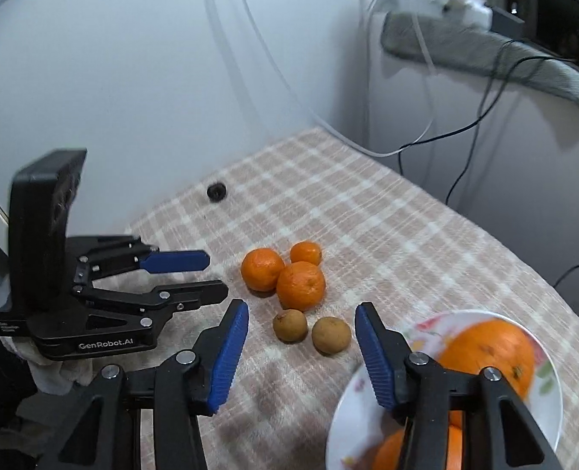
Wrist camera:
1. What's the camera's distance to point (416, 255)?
22.5 centimeters
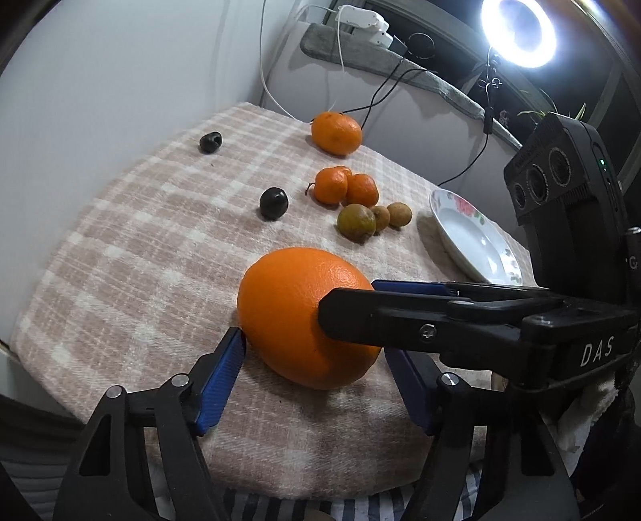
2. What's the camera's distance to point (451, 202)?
31.6 centimeters
